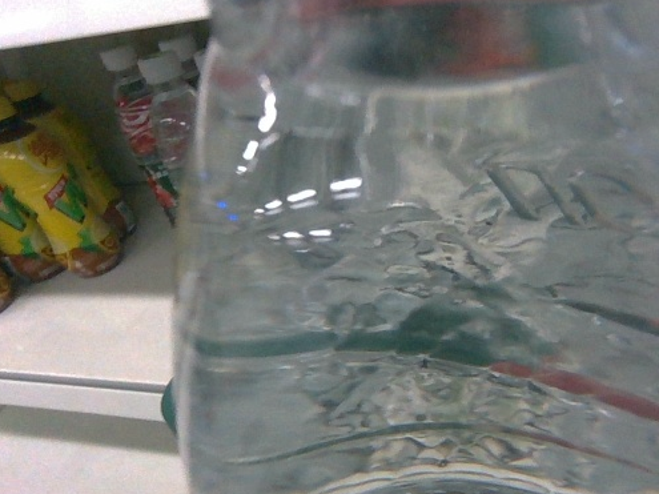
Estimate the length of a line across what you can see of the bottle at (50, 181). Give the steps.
Physical size: about 5.7 cm
Edges: (23, 202), (69, 168)
Apparent size = sqrt((69 - 23)^2 + (202 - 168)^2) = 57 px
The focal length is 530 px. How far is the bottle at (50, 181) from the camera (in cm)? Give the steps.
Distance = focal length * physical size / apparent size = 530 * 5.7 / 57 = 53.0 cm
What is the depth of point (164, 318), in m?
0.530
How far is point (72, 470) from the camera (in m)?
0.736
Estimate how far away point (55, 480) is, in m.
0.729
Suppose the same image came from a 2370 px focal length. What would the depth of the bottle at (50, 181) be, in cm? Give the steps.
Distance = focal length * physical size / apparent size = 2370 * 5.7 / 57 = 237.0 cm
